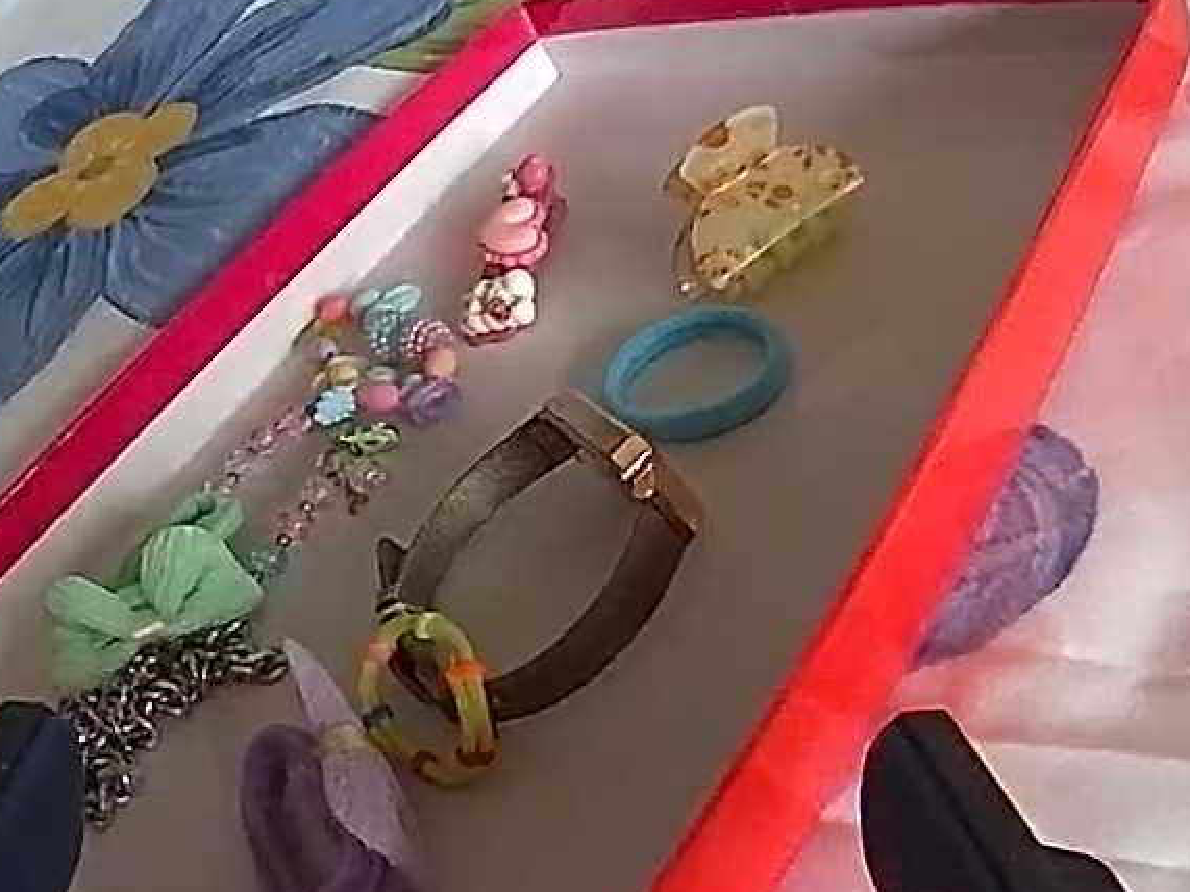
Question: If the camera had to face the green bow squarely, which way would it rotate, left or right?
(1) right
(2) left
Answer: 2

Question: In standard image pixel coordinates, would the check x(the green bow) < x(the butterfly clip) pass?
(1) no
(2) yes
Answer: 2

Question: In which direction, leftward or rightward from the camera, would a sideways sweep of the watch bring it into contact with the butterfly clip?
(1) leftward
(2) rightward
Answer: 2

